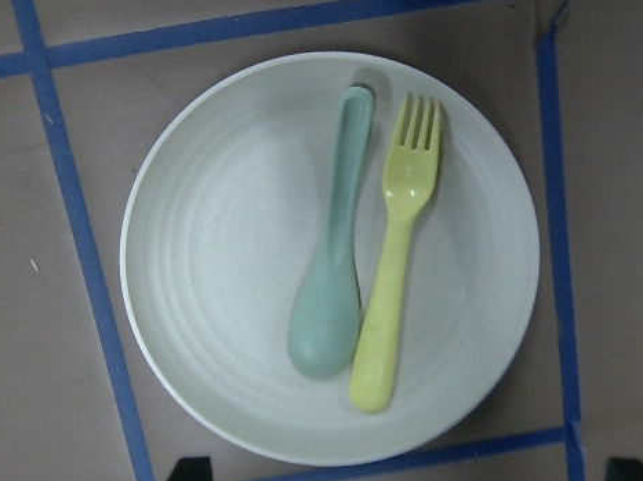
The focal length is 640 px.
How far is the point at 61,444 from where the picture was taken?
346mm

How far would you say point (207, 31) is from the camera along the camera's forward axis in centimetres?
30.9

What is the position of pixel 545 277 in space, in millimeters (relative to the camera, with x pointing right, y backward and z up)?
(120, -339, -20)

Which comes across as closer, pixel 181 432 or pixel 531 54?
pixel 531 54

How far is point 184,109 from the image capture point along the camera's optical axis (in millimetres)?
316

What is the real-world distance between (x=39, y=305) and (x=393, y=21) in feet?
0.746

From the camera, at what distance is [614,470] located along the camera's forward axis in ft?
0.447

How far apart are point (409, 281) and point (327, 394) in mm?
77

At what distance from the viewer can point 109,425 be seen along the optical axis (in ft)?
1.133

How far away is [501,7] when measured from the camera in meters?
0.311

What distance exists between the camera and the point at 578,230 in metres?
0.335

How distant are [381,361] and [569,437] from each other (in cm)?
12.5

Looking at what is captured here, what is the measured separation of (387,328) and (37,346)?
0.181 meters

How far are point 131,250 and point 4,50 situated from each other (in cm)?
10.9

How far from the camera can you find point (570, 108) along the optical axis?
0.322 m

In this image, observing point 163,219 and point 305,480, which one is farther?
point 305,480

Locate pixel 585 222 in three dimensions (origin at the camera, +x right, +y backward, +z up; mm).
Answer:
(139, -334, 9)

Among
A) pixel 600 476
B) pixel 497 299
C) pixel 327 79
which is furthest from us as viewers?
pixel 600 476

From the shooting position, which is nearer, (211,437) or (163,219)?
(163,219)

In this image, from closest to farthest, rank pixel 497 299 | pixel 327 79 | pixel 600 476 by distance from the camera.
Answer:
1. pixel 327 79
2. pixel 497 299
3. pixel 600 476

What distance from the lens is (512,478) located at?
1.186 ft

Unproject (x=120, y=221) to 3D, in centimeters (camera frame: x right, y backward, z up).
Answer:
(-10.0, -32.5, 1.0)

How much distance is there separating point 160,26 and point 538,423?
289 mm
